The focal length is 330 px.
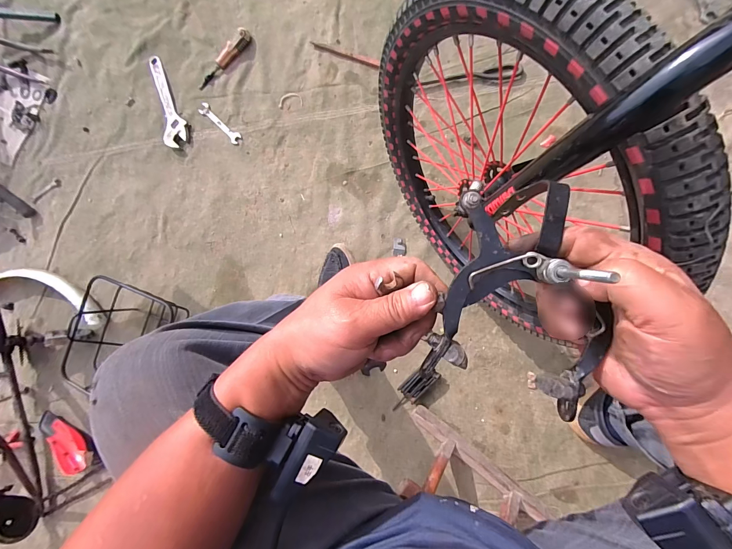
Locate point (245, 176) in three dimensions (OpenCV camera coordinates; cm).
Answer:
(-29.5, -24.0, 81.7)

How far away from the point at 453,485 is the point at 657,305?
0.653 meters

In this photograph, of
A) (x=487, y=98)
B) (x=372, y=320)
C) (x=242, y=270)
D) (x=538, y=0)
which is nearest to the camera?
(x=372, y=320)

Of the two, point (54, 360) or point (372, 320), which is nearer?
point (372, 320)

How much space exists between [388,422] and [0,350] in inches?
38.09

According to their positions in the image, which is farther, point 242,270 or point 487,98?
point 242,270

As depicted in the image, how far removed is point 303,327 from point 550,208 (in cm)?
18.4

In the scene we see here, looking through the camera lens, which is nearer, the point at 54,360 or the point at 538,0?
the point at 538,0

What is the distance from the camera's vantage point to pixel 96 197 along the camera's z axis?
0.885m

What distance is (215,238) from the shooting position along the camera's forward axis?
2.701 feet

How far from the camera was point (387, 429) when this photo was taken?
71.9 cm

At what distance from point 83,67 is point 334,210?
79.9 centimetres

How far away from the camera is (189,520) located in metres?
0.225

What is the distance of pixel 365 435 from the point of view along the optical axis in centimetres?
73.1

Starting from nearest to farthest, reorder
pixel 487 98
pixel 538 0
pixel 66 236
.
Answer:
1. pixel 538 0
2. pixel 487 98
3. pixel 66 236

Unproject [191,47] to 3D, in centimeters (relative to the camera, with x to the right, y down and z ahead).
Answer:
(-44.3, -57.5, 84.8)

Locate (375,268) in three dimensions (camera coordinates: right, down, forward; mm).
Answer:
(7, -4, 240)

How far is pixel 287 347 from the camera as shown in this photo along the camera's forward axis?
0.237 metres

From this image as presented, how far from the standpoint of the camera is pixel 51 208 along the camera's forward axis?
89.7 centimetres

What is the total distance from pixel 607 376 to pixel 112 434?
385 mm

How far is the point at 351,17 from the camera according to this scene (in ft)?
2.548

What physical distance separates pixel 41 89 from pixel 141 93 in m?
0.300

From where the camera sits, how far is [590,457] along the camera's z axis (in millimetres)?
620
